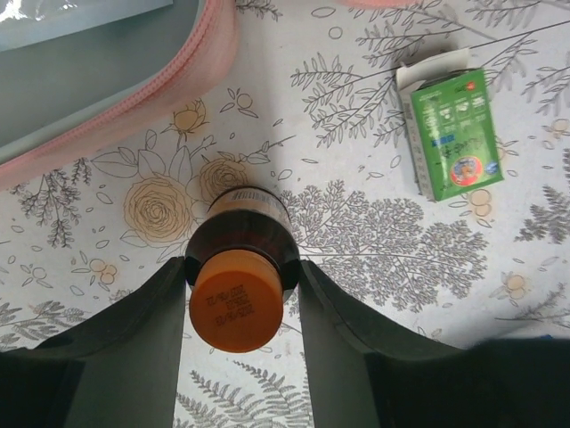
Give me the range from the camera to the spot at column 140, row 243. A rough figure will do. Write numbers in words. two hundred fifteen millimetres
Not the pixel distance, the real one: how far is the spot at column 140, row 243 from the spot at column 65, row 270? A rough figure will do. Write numbers in words. fifty millimetres
Is the spot at column 83, row 144 set back farther from the camera than the spot at column 451, row 35? no
What distance separates the spot at column 247, row 374 from the camera? A rough figure will do. Write numbers in words. two hundred forty-five millimetres
how far away is the spot at column 83, row 144 from the spot at column 247, row 374
A rough figure will do. Write numbers in words. one hundred seventy-nine millimetres
